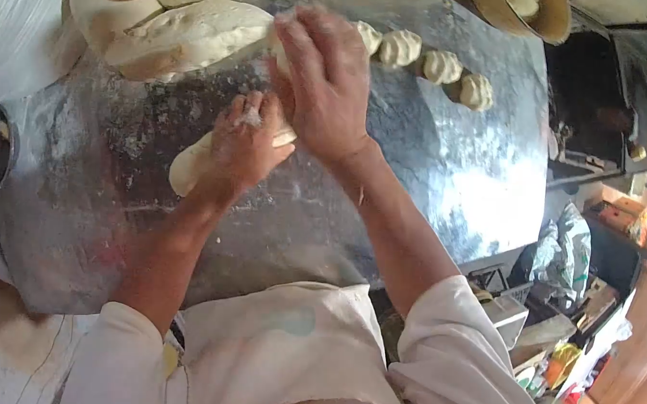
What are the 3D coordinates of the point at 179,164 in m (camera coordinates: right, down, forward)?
(-0.214, -0.058, 0.400)

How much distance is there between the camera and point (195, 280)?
493 mm

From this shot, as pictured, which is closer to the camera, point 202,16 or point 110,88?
point 202,16

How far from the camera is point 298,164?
48.5 centimetres

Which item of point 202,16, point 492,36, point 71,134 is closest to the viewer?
point 202,16

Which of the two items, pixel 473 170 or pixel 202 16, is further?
pixel 473 170

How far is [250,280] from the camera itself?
51.5 centimetres

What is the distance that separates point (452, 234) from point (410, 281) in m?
0.315

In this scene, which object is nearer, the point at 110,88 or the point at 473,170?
the point at 110,88

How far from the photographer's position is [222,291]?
1.688 ft

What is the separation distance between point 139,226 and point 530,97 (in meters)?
0.866

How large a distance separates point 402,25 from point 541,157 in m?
0.465

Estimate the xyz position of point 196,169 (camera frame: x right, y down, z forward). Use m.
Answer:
(-0.181, -0.048, 0.396)

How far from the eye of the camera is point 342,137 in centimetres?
27.2

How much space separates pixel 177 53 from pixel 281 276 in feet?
1.341

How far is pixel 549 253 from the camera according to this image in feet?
5.012

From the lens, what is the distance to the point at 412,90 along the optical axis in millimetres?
487

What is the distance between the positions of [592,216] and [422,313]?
229.9 cm

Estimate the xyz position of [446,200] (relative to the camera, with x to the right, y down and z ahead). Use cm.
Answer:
(24.4, -0.4, 55.2)

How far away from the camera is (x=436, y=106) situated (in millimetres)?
500

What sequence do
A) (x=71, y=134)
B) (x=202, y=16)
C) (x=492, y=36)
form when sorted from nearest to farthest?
(x=202, y=16) → (x=71, y=134) → (x=492, y=36)

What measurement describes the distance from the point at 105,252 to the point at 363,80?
1.747 feet

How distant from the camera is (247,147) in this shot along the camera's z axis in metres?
0.370
